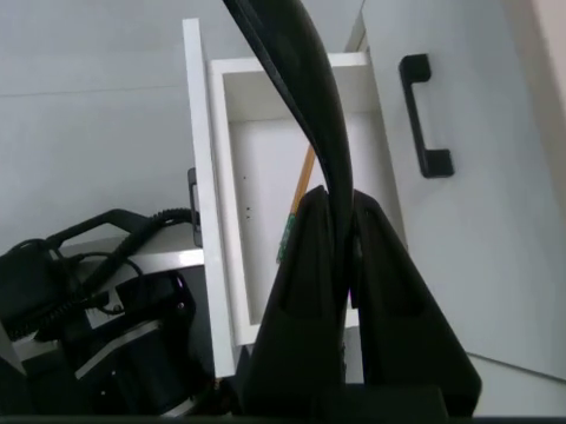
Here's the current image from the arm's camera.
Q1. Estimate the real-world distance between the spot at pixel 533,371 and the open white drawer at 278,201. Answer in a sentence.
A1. Between the spot at pixel 533,371 and the open white drawer at 278,201, the distance is 0.404 m.

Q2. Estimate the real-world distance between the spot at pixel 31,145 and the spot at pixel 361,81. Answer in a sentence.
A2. Between the spot at pixel 31,145 and the spot at pixel 361,81, the distance is 0.855 m.

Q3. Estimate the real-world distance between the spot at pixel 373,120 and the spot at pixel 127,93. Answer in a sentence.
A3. Between the spot at pixel 373,120 and the spot at pixel 127,93, the distance is 0.667 m.

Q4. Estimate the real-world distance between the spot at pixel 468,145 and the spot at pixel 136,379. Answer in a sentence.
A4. Between the spot at pixel 468,145 and the spot at pixel 136,379, the distance is 0.672 m.

